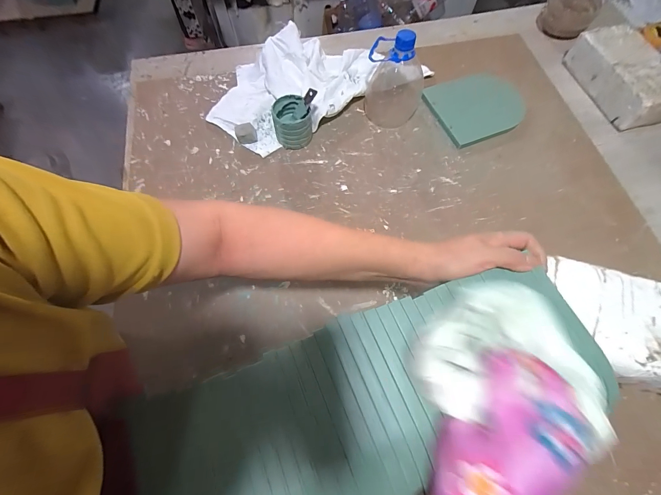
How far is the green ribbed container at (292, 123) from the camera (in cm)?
51.2
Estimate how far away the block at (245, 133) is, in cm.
52.5
